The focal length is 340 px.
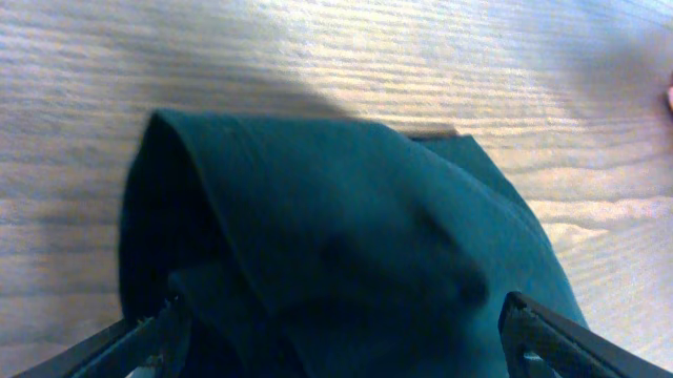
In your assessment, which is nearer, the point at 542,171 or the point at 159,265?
the point at 159,265

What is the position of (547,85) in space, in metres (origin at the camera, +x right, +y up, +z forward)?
(0.157, 0.079, 0.256)

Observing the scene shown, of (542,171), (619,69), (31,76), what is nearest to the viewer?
(31,76)

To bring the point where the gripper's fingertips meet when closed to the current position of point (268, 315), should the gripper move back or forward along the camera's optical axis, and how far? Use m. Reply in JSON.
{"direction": "forward", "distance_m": 0.040}

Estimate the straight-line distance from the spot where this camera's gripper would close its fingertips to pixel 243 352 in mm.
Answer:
57

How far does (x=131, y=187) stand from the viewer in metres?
0.130

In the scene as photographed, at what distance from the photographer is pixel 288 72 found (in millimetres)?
170

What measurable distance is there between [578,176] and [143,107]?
277mm

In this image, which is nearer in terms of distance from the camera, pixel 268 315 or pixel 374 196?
pixel 268 315

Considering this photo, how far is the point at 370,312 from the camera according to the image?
15.0cm

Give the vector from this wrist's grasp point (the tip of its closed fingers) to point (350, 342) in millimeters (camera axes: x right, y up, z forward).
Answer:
(6, -31, 49)

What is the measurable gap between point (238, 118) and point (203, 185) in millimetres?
34

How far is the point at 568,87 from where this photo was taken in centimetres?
26.7

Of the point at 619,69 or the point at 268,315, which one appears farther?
the point at 619,69

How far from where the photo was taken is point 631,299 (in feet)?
0.781

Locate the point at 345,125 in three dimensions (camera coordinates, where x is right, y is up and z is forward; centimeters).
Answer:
(0.3, 3.2, 17.0)

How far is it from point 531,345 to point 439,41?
194mm

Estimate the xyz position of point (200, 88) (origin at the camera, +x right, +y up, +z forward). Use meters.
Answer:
(-0.061, 0.045, 0.150)

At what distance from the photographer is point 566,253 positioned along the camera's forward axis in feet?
0.727

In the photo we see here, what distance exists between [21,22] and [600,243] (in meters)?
0.340

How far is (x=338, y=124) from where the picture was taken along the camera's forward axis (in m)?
0.168

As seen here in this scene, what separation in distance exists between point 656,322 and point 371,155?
0.821 feet

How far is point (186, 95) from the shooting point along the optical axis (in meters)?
0.147

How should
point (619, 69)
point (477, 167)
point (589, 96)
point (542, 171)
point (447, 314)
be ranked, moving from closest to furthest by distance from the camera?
1. point (447, 314)
2. point (477, 167)
3. point (542, 171)
4. point (589, 96)
5. point (619, 69)

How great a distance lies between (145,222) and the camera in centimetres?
12.9

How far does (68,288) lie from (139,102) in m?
0.074

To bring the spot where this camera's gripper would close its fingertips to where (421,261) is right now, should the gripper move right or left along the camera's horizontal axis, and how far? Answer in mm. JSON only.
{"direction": "right", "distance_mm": 40}
